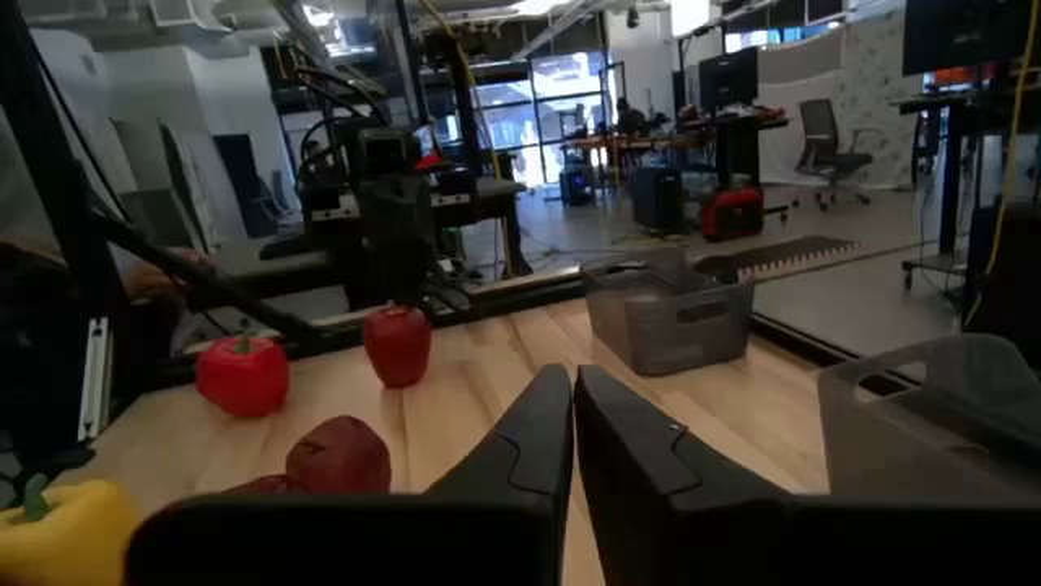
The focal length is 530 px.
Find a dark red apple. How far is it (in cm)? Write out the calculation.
Pixel: (337, 461)
Edges: (287, 455), (387, 455)
Size in pixels = 387 − 287 = 100 px
Real size ≈ 6.6 cm
Distance = focal length × real size ÷ size in pixels = 530 × 6.6 ÷ 100 = 35.0 cm
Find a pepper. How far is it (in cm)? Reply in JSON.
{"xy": [67, 534], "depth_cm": 30.8}
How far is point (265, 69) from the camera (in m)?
4.599
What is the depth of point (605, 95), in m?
5.160
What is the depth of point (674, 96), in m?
5.253
